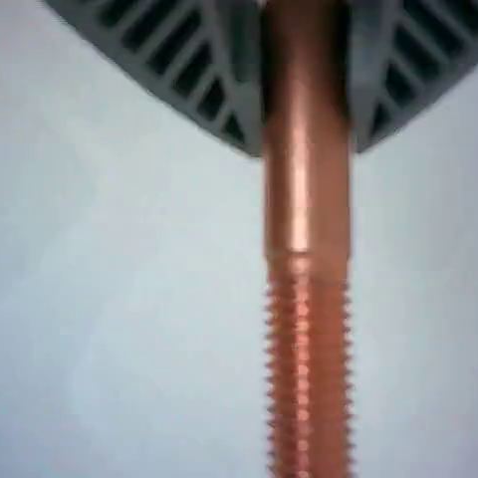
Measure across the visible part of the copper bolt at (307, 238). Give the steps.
Real span ≈ 1.6 cm
Edges: (265, 239), (348, 238)
Span in pixels = √((348 − 265)² + (239 − 238)²) = 83 px
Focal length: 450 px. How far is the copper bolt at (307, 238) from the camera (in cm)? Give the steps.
Depth = focal length × real span ÷ span in pixels = 450 × 1.6 ÷ 83 = 8.7 cm
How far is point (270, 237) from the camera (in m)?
0.088
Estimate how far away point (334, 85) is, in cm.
8.5
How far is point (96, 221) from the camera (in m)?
0.213
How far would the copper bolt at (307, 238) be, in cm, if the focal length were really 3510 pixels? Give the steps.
Depth = focal length × real span ÷ span in pixels = 3510 × 1.6 ÷ 83 = 67.7 cm
